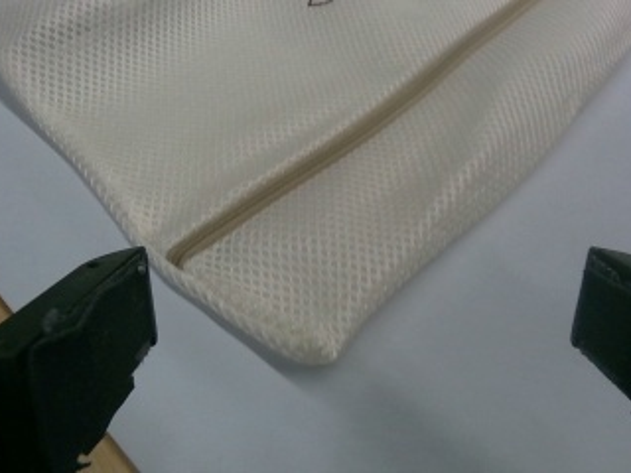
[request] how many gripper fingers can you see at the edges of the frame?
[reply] two
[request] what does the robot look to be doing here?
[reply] It seems to be getting ready to grab or manipulate the item lying on the white surface.
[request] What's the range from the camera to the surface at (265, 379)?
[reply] About 15.1 cm.
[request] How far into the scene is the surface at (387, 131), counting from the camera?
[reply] Depth: 20.3 cm.
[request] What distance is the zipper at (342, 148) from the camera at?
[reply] The zipper at (342, 148) sits about 19.6 cm away.
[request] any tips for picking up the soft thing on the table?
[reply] Pinch a corner or edge gently, avoid snagging the fabric
